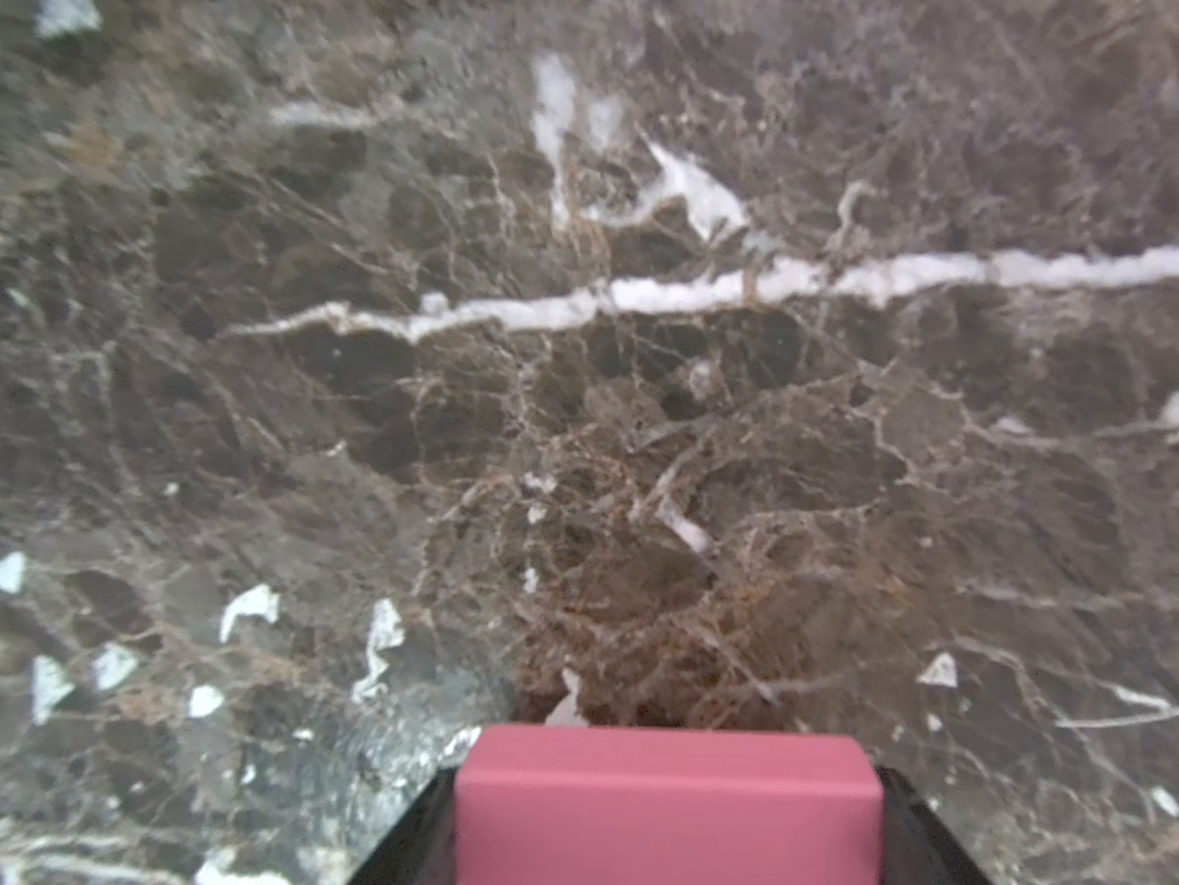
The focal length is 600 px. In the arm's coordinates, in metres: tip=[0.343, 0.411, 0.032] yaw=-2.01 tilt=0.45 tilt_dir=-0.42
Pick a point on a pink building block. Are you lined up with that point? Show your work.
Pink building block: pixel (666, 863)
Spot straight below the gripper: (667, 804)
Gap right in the image ≈ 0.000 m
Gap up in the image ≈ -0.002 m
Image right, in the arm's axes = (cos(yaw), sin(yaw)) = (cos(-2.01), sin(-2.01)) = (-0.425, -0.905)
Image up, in the arm's axes = (-sin(yaw), cos(yaw)) = (0.905, -0.425)
Move = gap right × image right + gap up × image up = 0.000 × (-0.425, -0.905) + (-0.002) × (0.905, -0.425) = (-0.002, 0.001) m
Target = tip + move = (0.343, 0.411) + (-0.002, 0.001) = (0.341, 0.412) m
Distance to move = √((-0.002)² + 0.001²) = 0.002 m
Lined up (within 0.02 m)? 0.002 < 0.02, so yes
